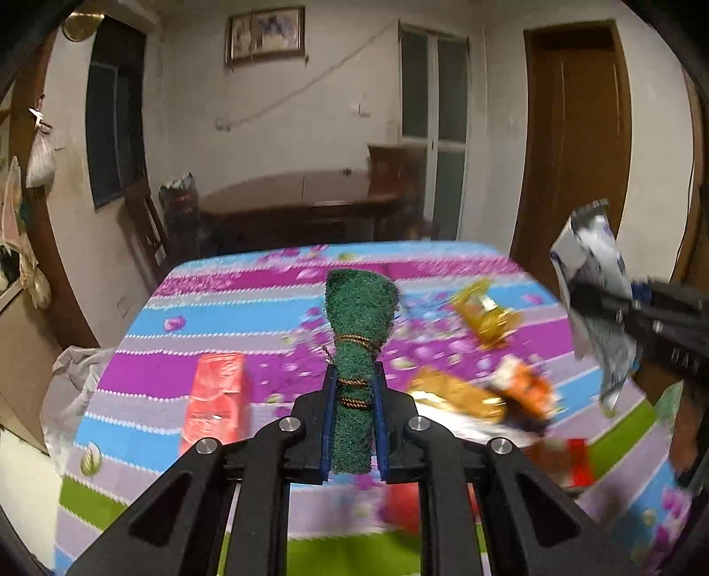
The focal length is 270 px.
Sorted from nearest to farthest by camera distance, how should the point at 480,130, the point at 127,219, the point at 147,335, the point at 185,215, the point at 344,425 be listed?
the point at 344,425, the point at 147,335, the point at 127,219, the point at 185,215, the point at 480,130

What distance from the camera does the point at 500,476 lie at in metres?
0.05

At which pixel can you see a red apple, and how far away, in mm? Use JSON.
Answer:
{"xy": [401, 505], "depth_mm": 136}

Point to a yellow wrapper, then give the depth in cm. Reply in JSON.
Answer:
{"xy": [483, 315], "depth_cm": 33.8}

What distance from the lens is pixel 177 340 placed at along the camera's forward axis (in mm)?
332

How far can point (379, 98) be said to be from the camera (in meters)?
1.65

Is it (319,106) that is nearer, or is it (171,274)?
(171,274)

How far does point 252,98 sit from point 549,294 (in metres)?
2.16

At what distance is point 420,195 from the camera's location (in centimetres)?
220.7

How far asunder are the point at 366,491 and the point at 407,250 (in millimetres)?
495

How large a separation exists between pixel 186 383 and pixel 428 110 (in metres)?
2.39

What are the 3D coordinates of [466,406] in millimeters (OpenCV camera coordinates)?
(101, 94, 217)

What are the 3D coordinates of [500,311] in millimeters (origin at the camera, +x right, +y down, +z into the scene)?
(196, 13, 327)

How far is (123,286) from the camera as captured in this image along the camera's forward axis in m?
1.15

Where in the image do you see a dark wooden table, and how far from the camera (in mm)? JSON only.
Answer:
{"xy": [301, 200], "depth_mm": 989}

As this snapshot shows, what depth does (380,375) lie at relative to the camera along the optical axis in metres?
0.11

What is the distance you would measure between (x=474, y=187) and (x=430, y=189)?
0.42 metres

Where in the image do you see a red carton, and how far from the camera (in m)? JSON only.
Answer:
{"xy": [217, 403], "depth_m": 0.214}

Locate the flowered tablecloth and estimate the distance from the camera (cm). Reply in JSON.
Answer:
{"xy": [266, 310], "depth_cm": 39.5}

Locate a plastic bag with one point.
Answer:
(71, 390)

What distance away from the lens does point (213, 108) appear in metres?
1.47

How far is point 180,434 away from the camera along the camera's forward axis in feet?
0.70

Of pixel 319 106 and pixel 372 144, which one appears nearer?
pixel 319 106
